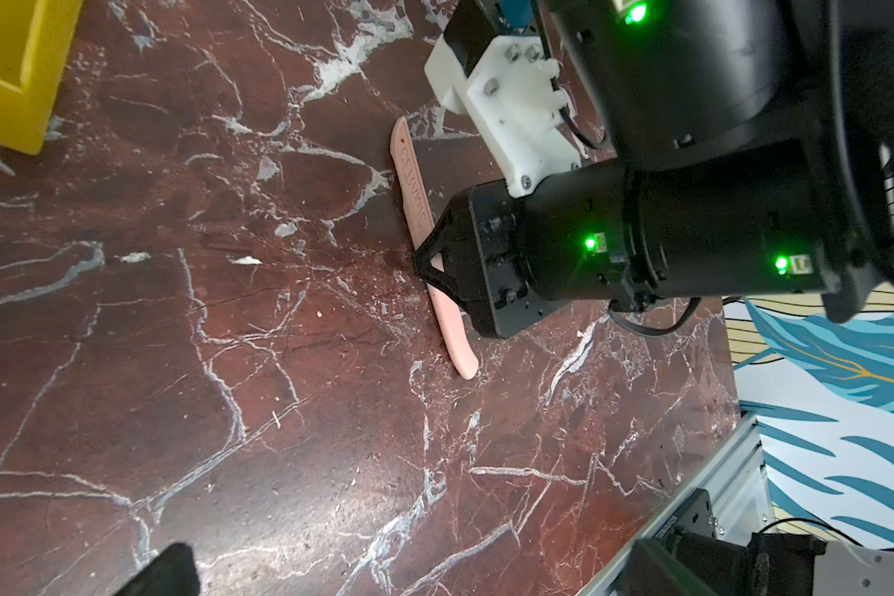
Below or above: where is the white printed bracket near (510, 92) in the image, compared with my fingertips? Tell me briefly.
In the image, the white printed bracket near (510, 92) is above the fingertips.
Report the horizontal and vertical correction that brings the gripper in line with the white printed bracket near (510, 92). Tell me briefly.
Correction is 5 centimetres right and 8 centimetres up.
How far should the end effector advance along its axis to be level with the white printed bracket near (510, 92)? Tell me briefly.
16 centimetres from the fingertips.
